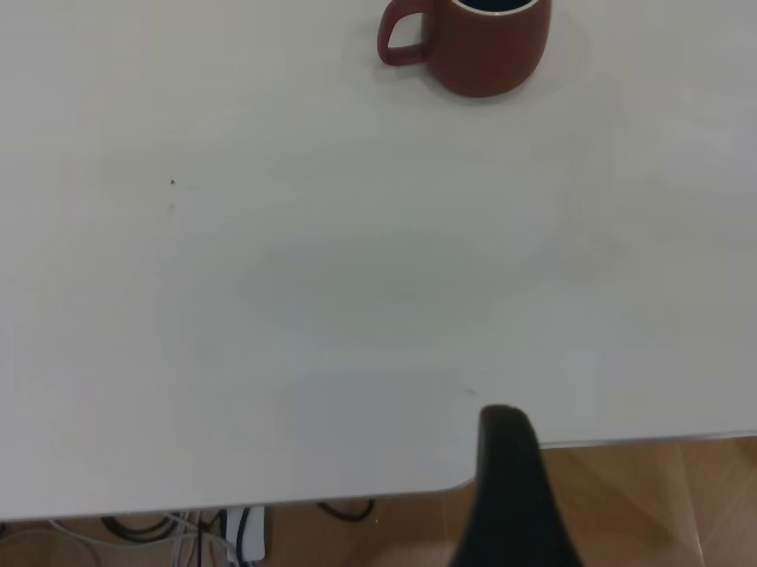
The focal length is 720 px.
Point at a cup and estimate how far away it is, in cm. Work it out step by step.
Pixel: (481, 46)
Edge pixels: (377, 48), (544, 48)
Size in pixels = 544 − 377 = 167 px
Actual size ≈ 12.2 cm
Depth = focal length × actual size ÷ size in pixels = 720 × 12.2 ÷ 167 = 52.6 cm
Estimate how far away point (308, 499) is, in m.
0.458
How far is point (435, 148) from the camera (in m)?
0.547
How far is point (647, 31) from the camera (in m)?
0.581
